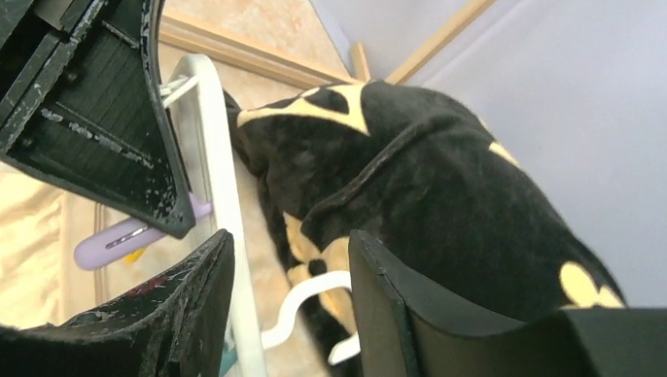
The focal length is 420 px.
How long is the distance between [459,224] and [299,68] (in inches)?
13.54

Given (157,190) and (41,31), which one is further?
(157,190)

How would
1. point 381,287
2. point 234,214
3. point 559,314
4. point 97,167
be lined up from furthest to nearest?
1. point 234,214
2. point 97,167
3. point 381,287
4. point 559,314

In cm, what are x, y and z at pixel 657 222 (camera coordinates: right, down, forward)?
(36.9, 3.8, 50.2)

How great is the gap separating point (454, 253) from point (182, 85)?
0.264 m

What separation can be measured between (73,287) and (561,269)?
1.395ft

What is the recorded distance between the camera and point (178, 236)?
0.186m

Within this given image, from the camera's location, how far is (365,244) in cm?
12.7

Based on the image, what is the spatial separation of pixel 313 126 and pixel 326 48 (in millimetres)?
397

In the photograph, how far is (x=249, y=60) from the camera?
570 mm

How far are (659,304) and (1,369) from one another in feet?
2.081

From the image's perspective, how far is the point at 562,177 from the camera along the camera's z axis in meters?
0.563

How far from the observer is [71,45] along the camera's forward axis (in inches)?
5.30

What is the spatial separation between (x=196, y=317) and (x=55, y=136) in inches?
4.27

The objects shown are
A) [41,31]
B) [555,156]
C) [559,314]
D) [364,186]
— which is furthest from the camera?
[555,156]

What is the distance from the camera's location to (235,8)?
640 mm

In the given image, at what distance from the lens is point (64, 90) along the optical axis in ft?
0.483

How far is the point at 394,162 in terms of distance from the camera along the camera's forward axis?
37.8 cm

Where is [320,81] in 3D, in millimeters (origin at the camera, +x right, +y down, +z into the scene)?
(-21, -161, 627)

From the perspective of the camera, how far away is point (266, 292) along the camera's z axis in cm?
44.0

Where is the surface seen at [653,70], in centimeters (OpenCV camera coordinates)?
(35.7, -13.2, 48.7)

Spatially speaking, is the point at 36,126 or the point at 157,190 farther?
the point at 157,190

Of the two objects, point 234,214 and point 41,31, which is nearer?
point 41,31
